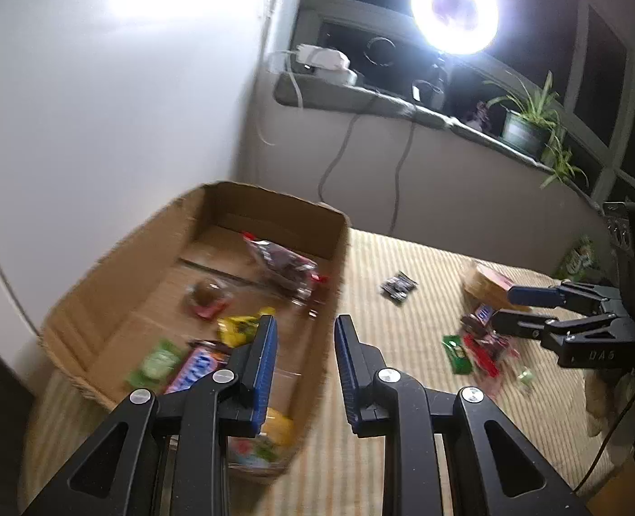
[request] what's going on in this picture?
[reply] a black gripper is held over a striped surface with an open cardboard box of small packaged items, more packets lying outside it, and a bright light and a plant on the windowsill behind.
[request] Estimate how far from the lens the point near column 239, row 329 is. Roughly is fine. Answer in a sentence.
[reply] Measured from the camera, the point near column 239, row 329 is 21 centimeters away.
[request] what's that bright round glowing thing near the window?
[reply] it looks like a ring light that's switched on.
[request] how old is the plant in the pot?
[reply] can't tell from the photo
